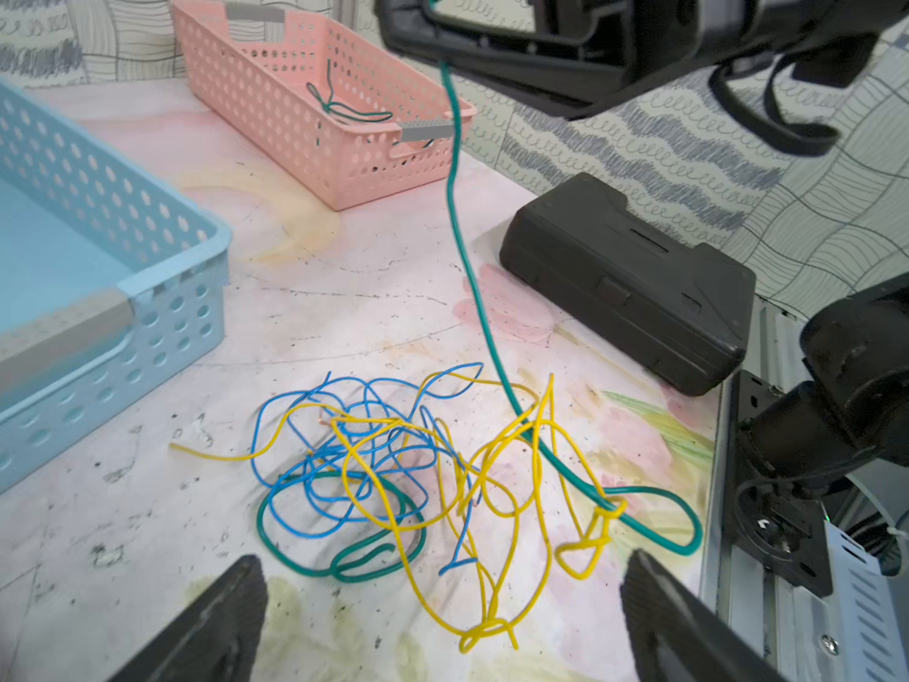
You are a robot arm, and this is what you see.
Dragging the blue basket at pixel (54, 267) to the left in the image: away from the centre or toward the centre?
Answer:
away from the centre
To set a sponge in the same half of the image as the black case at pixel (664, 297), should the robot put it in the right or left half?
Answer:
right
